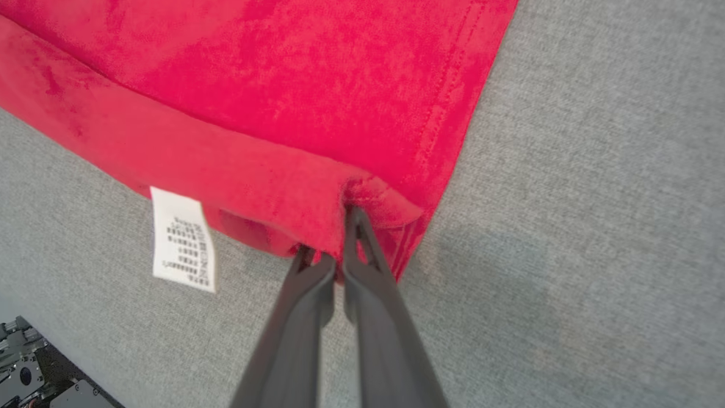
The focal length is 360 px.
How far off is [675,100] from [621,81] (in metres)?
0.018

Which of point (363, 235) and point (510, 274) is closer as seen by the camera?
point (363, 235)

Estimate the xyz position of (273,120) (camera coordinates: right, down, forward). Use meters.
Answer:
(-0.039, -0.037, 0.155)

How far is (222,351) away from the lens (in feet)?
0.553

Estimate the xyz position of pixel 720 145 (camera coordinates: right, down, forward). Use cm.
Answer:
(12.1, -2.0, 12.8)

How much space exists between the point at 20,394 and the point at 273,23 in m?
0.586

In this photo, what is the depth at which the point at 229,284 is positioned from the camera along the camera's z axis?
0.538 feet

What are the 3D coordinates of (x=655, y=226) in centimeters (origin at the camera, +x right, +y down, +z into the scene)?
(10.0, 0.8, 13.1)

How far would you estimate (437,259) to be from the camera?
14.5cm

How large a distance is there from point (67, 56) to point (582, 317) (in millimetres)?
267

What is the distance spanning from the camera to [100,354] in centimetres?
19.8

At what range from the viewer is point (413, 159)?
0.471ft

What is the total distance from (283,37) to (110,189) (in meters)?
0.122

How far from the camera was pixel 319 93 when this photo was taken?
0.152 metres

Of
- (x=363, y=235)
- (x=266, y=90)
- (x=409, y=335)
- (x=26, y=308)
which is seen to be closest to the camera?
(x=409, y=335)

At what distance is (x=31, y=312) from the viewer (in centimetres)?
21.7

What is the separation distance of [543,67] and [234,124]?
12.8 cm

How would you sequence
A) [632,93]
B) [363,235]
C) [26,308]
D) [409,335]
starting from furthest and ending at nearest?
[26,308] → [632,93] → [363,235] → [409,335]

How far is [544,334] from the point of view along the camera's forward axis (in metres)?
0.138

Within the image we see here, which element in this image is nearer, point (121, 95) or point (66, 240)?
point (121, 95)

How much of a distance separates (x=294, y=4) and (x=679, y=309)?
18.6cm

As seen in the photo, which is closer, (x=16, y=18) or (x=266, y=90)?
(x=266, y=90)

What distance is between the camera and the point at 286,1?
0.155 metres
